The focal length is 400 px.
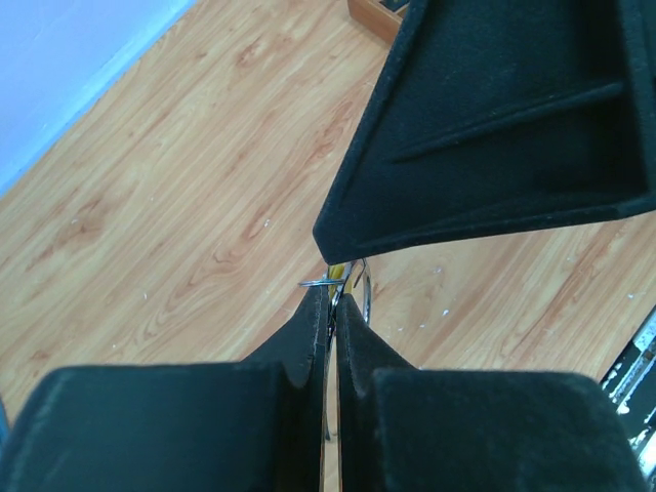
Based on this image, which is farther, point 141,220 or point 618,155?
point 141,220

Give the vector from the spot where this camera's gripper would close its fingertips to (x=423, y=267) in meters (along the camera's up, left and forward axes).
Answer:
(0.001, -0.092, 0.259)

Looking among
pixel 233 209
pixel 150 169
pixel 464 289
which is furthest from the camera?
pixel 150 169

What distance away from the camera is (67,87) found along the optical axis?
0.571 meters

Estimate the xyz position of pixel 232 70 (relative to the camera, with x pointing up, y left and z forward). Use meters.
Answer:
(0.247, 0.141, 0.547)

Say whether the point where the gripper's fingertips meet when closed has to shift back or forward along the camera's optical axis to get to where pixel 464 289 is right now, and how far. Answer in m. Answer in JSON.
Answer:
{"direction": "forward", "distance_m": 0.244}

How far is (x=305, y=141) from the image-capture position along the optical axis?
1.593 ft

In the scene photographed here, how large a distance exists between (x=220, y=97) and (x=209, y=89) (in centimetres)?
2.5

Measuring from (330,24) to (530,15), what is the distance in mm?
530

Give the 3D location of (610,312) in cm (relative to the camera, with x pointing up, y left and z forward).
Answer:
(-5.7, -25.1, 36.0)

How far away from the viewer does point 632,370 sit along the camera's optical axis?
34.3 cm

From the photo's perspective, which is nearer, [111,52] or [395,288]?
[395,288]

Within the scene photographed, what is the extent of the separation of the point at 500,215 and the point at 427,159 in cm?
2.1

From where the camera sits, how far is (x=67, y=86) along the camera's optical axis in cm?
57.0

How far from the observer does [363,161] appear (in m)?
0.099

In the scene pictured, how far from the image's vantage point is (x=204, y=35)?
580 millimetres

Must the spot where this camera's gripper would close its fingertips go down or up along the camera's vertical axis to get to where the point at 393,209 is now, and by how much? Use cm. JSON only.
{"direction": "up", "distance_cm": 2.9}

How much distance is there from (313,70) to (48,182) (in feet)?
1.305

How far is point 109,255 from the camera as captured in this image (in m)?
0.493

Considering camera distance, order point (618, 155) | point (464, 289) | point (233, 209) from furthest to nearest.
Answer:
1. point (233, 209)
2. point (464, 289)
3. point (618, 155)

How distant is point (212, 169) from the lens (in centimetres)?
50.1

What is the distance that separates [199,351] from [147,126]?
0.322m

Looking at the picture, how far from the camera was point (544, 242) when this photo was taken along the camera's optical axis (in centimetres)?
39.2

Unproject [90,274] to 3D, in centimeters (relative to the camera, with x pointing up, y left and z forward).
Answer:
(-3.0, 30.1, 48.9)

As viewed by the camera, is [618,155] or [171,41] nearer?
[618,155]

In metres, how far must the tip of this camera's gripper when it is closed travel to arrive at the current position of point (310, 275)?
0.283

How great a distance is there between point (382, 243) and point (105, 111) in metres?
0.611
